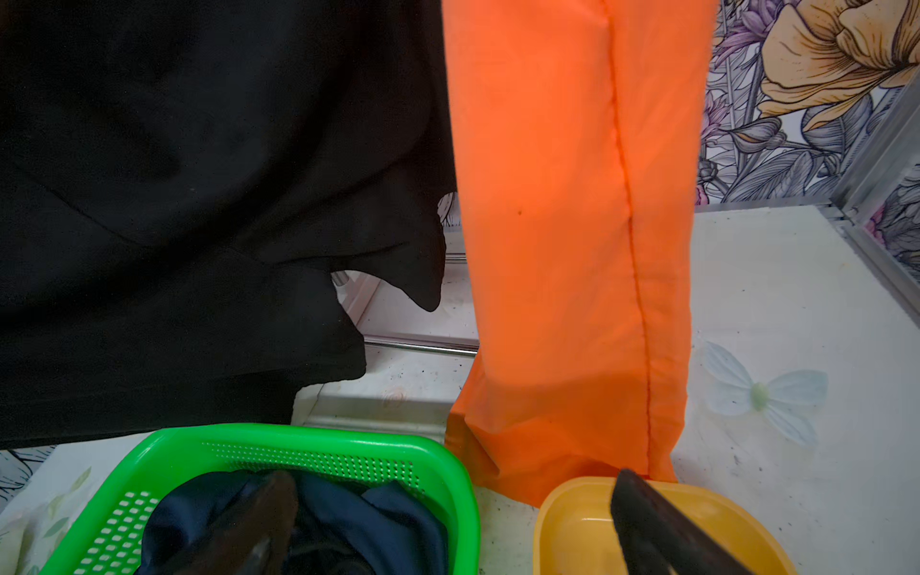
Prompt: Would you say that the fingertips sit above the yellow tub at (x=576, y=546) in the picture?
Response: yes

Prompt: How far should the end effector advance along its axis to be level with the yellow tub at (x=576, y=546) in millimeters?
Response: 100

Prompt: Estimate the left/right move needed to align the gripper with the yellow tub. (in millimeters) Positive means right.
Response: 107

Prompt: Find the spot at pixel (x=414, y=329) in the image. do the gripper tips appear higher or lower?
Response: lower

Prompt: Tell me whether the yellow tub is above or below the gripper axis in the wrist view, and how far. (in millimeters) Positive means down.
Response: 214

